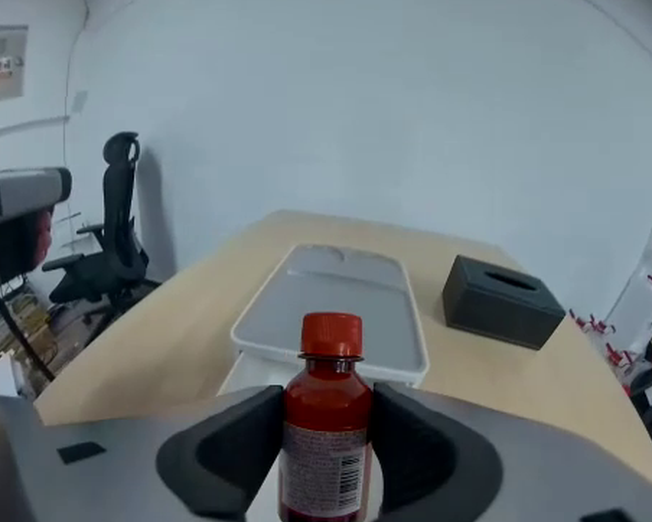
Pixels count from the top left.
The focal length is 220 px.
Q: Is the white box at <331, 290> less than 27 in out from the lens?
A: Yes
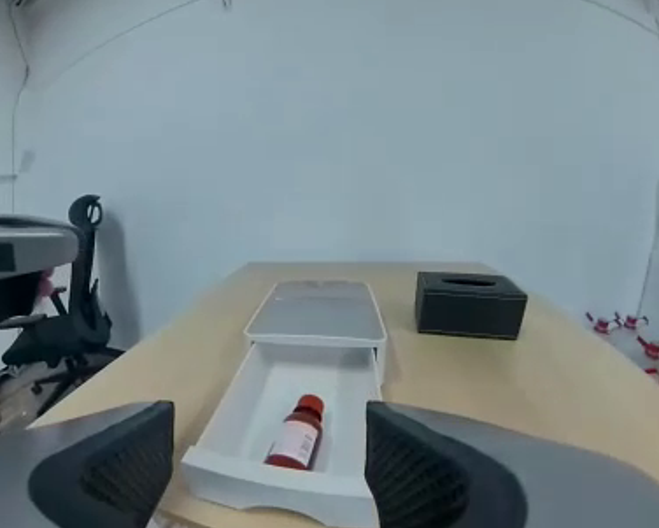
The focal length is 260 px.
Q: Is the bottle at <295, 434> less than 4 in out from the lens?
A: No
